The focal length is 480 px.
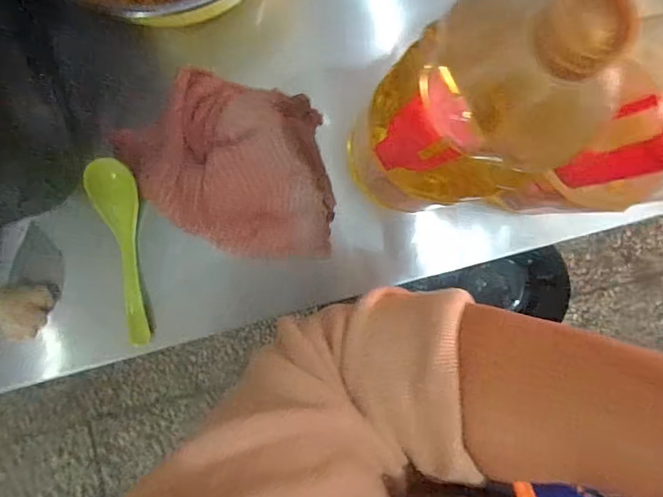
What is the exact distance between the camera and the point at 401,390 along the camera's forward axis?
0.709 ft

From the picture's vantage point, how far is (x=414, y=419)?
21.4cm

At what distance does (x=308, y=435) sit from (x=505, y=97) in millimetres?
182

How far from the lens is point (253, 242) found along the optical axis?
1.456 feet

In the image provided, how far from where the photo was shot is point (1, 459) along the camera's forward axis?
127.6cm

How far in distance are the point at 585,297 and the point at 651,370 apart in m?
1.374

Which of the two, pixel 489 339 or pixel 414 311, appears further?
pixel 414 311

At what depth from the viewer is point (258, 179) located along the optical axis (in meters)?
0.431

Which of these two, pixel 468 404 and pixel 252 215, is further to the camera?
pixel 252 215

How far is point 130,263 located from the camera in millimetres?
448

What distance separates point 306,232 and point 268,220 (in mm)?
37

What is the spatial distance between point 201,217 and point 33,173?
0.139 metres

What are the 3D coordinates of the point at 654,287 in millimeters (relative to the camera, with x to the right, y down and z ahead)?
(959, 112, 1450)

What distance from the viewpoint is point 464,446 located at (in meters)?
0.207

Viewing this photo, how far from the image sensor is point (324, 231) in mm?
452

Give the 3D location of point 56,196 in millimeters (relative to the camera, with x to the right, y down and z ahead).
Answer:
(-250, -48, 434)

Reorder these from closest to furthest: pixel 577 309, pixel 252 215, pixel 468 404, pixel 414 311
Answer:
pixel 468 404, pixel 414 311, pixel 252 215, pixel 577 309

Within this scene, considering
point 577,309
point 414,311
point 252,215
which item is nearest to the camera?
point 414,311

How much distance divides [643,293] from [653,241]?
157 mm

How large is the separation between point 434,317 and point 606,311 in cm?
140.9

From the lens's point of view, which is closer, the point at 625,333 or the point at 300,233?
the point at 300,233

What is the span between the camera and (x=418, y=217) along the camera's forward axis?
1235mm

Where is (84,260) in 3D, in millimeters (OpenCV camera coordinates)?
(-244, 11, 478)
